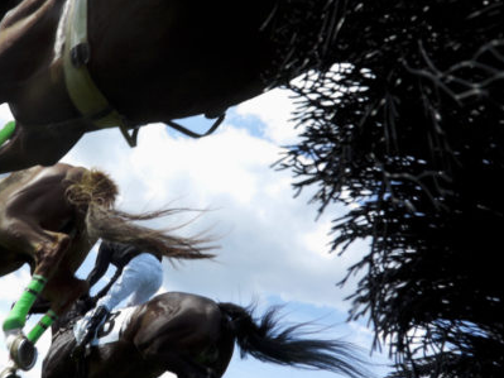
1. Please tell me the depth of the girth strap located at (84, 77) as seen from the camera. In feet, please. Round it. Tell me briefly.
The depth is 8 ft.
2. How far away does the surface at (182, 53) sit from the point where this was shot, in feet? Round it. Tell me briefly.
The camera is 7 ft from the surface at (182, 53).
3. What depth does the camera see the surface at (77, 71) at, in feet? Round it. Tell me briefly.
It's about 8 ft away.
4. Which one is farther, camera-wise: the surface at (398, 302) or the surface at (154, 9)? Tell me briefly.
The farther one is the surface at (154, 9).
